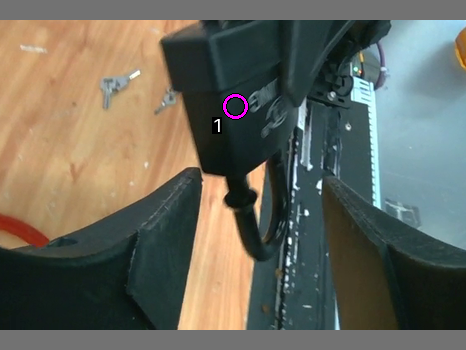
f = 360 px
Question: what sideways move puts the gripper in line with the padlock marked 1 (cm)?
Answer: 0.7 left

